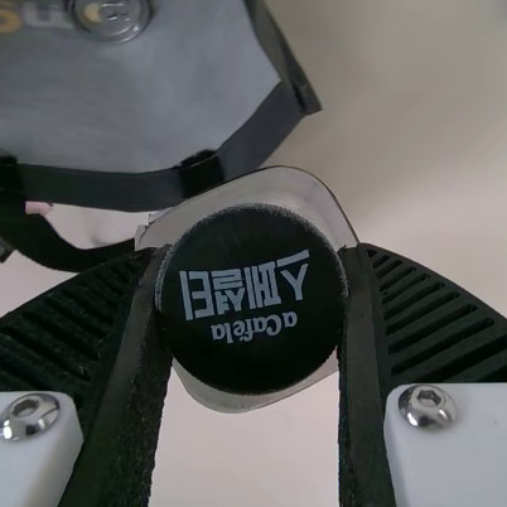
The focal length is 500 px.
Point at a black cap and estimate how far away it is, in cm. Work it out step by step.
Location: (251, 283)
Edges: (251, 206), (251, 394)
Span in pixels = 394 - 206 = 188 px
Real span ≈ 3.6 cm
Depth = focal length · real span / span in pixels = 500 · 3.6 / 188 = 9.6 cm
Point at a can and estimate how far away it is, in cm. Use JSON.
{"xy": [106, 3], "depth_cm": 34.2}
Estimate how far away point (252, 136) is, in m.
0.28
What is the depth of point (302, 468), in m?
0.35
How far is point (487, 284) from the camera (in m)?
0.37
